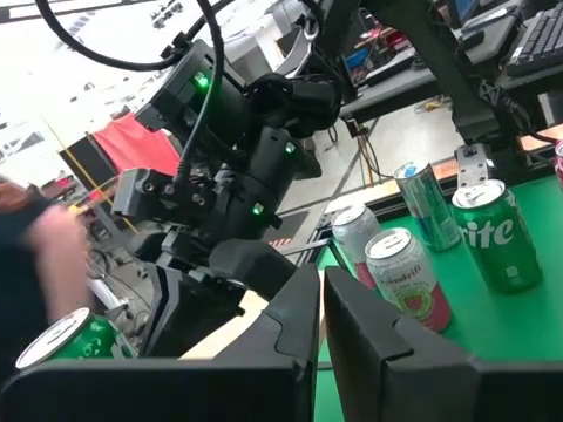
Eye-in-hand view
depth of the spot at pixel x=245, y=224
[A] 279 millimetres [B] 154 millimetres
A
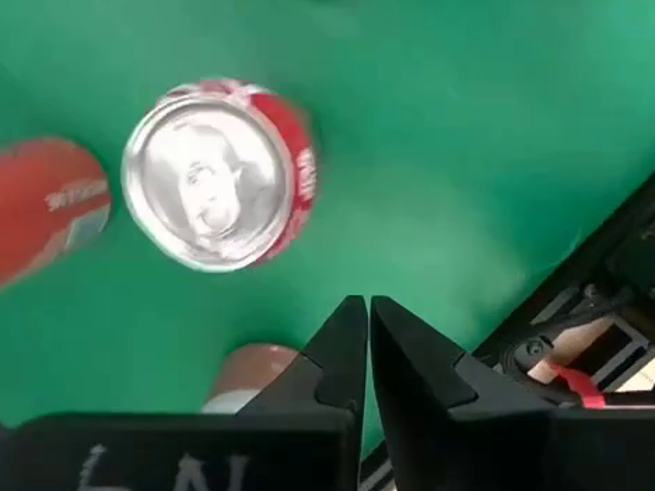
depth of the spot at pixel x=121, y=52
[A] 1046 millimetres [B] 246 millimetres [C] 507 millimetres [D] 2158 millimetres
B
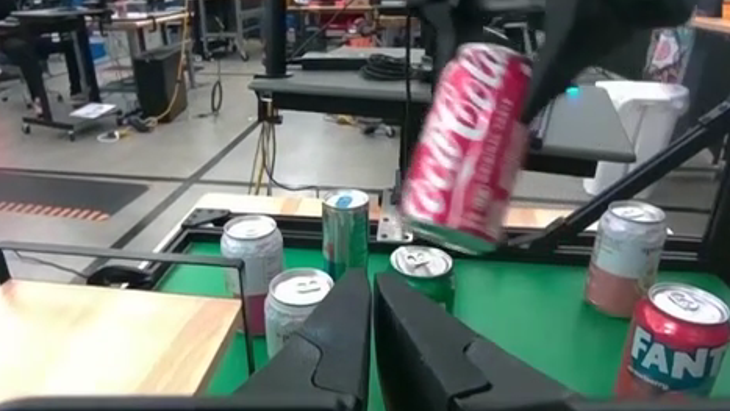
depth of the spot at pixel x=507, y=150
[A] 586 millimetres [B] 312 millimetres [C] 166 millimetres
B
